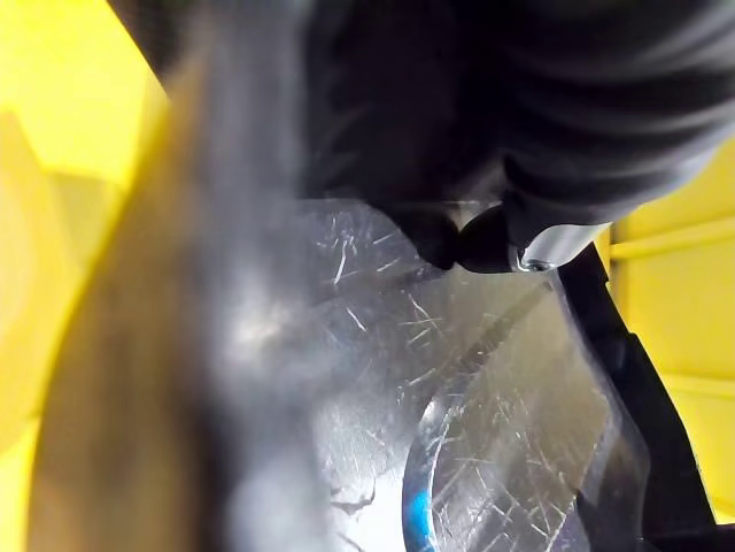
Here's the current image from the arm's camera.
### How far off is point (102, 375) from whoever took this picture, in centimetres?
7 cm

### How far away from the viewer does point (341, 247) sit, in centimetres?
9 cm

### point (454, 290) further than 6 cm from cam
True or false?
true

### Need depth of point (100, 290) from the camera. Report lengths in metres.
0.08 m

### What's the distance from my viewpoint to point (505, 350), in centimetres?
12 cm

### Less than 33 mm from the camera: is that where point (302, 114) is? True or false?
false

